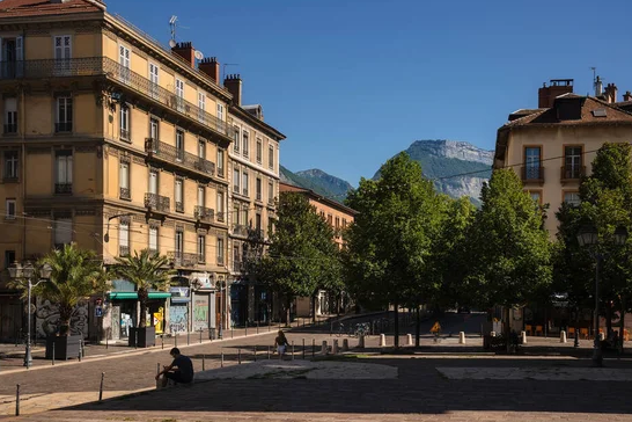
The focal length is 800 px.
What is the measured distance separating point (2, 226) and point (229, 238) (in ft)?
73.0

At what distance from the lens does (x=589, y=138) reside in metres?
52.6

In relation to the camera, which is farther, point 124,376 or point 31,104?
point 31,104

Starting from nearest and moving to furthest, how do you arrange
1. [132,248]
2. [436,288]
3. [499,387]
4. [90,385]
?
[499,387] < [90,385] < [436,288] < [132,248]

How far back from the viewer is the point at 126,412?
17066 millimetres

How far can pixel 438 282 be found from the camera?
40.6 metres

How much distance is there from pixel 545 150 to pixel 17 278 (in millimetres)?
33658

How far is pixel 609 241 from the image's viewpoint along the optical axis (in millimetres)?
37466

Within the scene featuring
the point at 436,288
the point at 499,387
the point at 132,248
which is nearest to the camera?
the point at 499,387

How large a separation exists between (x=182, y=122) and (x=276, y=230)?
20.0m

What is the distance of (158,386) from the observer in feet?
72.0

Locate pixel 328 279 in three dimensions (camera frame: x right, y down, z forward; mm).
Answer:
(1088, 6170, 72038)

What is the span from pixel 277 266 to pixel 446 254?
1139 inches

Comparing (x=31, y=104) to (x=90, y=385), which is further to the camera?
(x=31, y=104)

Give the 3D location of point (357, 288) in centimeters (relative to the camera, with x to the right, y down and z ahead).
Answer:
(216, 404, 4221)

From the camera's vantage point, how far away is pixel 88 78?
46313 mm

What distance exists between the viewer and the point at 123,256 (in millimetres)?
47906

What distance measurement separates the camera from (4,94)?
4756 centimetres

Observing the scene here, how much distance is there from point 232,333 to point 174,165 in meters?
12.3

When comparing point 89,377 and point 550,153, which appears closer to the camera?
point 89,377

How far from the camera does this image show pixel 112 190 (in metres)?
47.0

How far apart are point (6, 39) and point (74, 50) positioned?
4517 millimetres

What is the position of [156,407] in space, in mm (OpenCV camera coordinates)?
(-3509, 4325, 17739)
